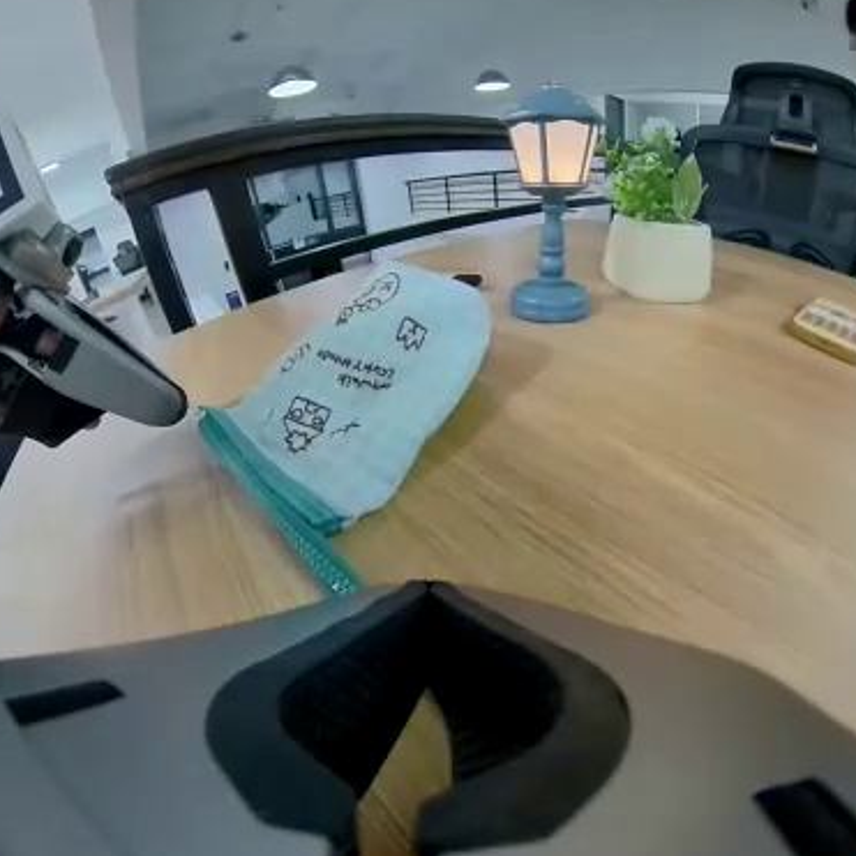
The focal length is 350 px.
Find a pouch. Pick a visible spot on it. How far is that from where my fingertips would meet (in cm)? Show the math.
Where the fingertips would meet: pixel (418, 574), depth ~ 10.7 cm
Pouch: pixel (354, 374), depth ~ 18.1 cm
Forward = object depth - fingertip depth = 18.1 - 10.7 = 7.4 cm
Right of the fingertips ~ -3.8 cm
Down from the fingertips ~ -7.2 cm
Total distance = sqrt(forward**2 + right**2 + down**2) = sqrt(7.4**2 + (-3.8)**2 + (-7.2)**2) = 11.0 cm
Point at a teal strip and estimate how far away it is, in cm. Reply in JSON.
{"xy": [271, 499], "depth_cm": 14.3}
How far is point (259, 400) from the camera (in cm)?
19.7
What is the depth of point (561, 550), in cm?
11.8
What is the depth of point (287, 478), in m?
0.154
